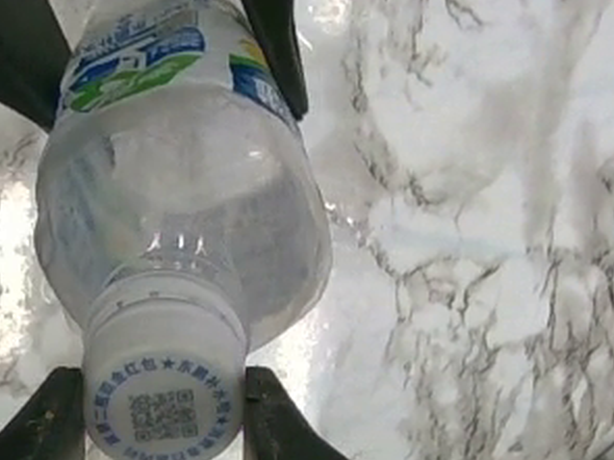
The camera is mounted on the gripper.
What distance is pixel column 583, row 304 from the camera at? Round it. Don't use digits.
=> forty centimetres
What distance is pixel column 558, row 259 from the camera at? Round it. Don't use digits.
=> thirty-nine centimetres
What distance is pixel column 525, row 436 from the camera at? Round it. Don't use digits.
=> forty-one centimetres
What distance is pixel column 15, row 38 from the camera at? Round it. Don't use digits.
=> twenty-one centimetres
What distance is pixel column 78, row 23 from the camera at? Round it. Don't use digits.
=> thirty-four centimetres
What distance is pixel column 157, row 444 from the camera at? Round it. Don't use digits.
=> fourteen centimetres
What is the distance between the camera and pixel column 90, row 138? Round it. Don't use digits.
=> seventeen centimetres
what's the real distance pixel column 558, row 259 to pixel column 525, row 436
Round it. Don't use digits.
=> nine centimetres
